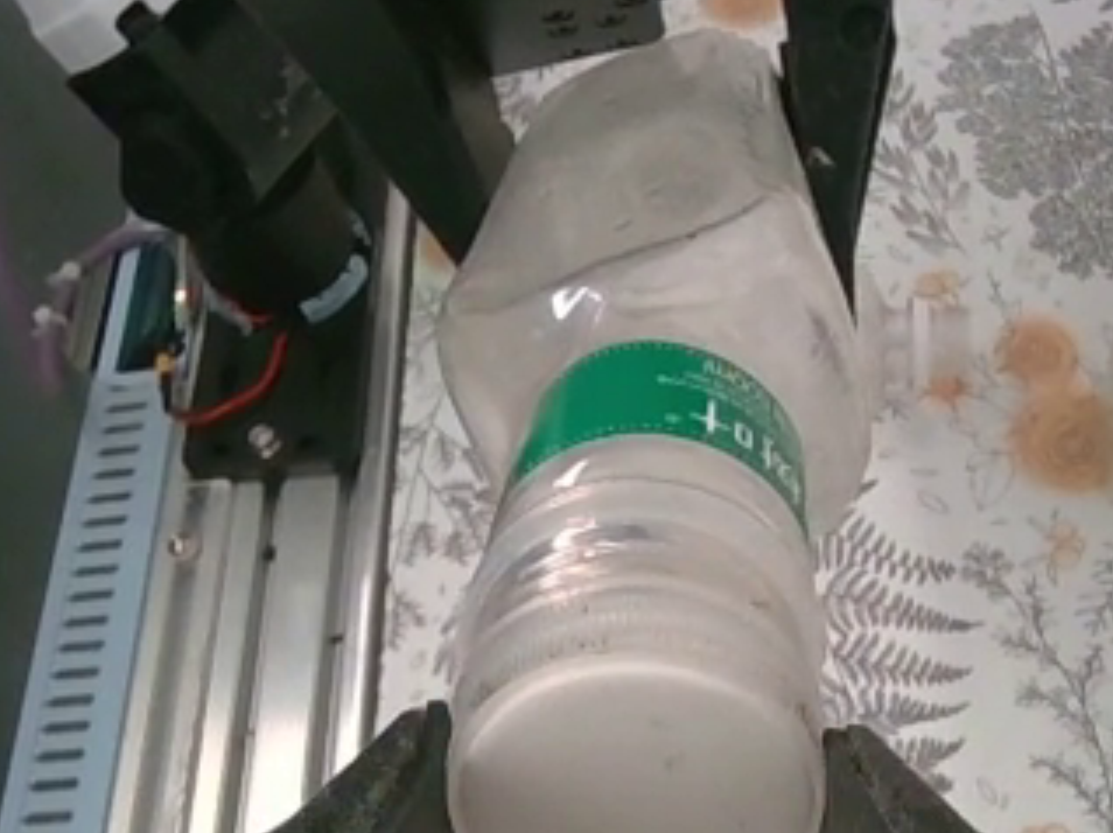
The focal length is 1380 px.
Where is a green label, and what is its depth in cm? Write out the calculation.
Position in the image: (677, 390)
Endpoints: (539, 406), (799, 444)
Span in pixels = √((799 - 539)² + (444 - 406)²) = 263 px
Actual span ≈ 3.4 cm
Distance from the camera = focal length · actual span / span in pixels = 1380 · 3.4 / 263 = 17.8 cm
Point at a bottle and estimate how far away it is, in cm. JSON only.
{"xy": [645, 327], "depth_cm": 18.2}
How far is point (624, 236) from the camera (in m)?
0.193
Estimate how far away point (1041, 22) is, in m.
0.608
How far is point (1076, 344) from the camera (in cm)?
52.1
